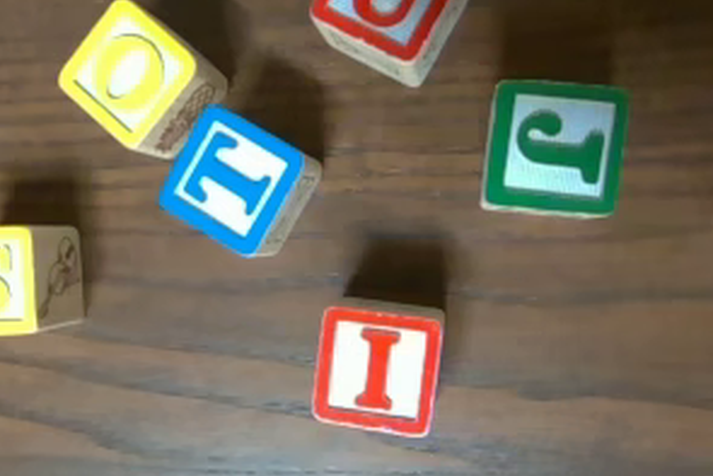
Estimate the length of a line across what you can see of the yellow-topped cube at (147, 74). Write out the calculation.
Actual size ~ 3.0 cm
Opposite edges: (105, 126), (178, 39)
Size in the image = sqrt((178 - 105)**2 + (126 - 39)**2) = 114 px
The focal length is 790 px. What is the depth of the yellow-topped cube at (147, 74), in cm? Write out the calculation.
Depth = focal length * actual size / size in the image = 790 * 3.0 / 114 = 20.8 cm
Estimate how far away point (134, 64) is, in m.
0.21
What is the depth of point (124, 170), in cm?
24.0
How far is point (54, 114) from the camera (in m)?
0.24
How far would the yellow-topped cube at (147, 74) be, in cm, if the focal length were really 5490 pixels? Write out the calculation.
Depth = focal length * actual size / size in the image = 5490 * 3.0 / 114 = 144.5 cm
